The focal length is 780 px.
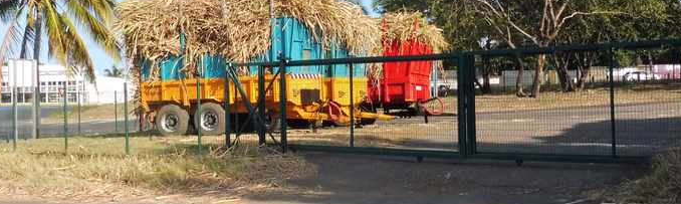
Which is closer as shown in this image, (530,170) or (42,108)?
(530,170)

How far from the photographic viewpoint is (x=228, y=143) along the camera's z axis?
13225 millimetres

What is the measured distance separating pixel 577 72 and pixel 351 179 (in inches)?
336

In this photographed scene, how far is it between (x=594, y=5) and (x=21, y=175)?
974 inches

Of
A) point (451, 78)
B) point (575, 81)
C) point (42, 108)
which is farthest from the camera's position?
point (42, 108)

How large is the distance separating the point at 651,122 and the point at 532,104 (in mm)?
2376

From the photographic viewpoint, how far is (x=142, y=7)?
17.1 m

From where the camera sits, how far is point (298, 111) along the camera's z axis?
1594cm

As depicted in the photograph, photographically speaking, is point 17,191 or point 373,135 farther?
point 373,135

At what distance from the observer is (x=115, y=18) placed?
63.5 feet

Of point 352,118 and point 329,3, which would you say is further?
point 329,3

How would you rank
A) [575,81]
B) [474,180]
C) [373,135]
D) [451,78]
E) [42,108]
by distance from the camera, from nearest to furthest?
[474,180] < [575,81] < [373,135] < [451,78] < [42,108]

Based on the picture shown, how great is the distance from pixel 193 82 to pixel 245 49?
5.85 ft

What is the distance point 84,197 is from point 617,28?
94.6ft

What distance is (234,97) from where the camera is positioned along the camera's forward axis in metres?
16.4

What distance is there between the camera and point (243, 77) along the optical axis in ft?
52.9

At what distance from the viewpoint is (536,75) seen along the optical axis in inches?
556

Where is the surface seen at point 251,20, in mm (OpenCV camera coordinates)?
(-1840, -1684, 16140)

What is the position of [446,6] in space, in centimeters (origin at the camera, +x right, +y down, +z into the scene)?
(441, -398, 3279)

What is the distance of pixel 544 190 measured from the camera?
9683mm

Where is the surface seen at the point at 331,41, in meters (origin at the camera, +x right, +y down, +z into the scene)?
(-0.18, -1.29, 16.70)

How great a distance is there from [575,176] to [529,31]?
88.4ft

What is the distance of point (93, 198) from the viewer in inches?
407
